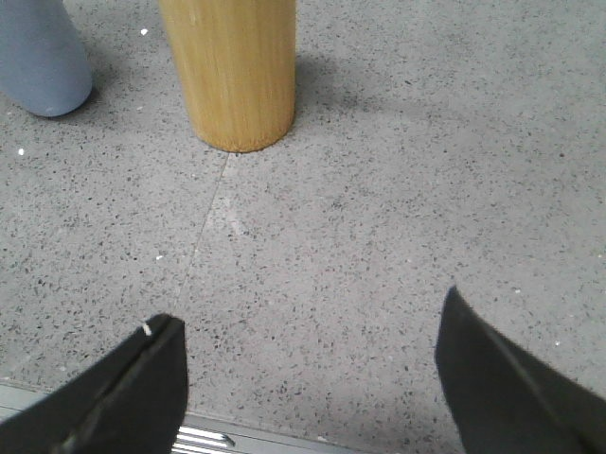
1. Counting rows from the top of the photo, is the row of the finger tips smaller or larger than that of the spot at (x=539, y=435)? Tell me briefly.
The row number is smaller for the finger tips.
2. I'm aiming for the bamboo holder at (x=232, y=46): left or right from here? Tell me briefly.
To reach the bamboo holder at (x=232, y=46), the hand has to go left.
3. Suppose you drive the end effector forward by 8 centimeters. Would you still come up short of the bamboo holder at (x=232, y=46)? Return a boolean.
true
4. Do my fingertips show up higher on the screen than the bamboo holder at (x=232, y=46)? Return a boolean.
False.
